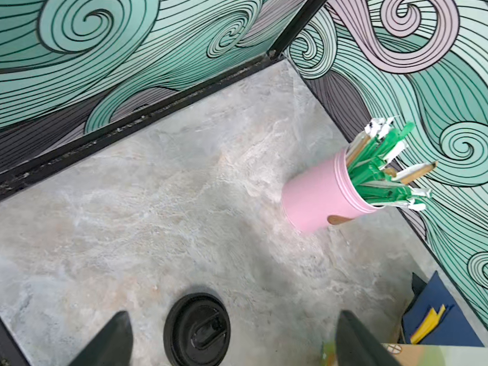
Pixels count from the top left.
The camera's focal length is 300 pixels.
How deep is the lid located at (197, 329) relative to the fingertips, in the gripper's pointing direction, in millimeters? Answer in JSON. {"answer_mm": 186}
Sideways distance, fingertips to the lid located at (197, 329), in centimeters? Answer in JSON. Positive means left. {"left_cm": 4.3}
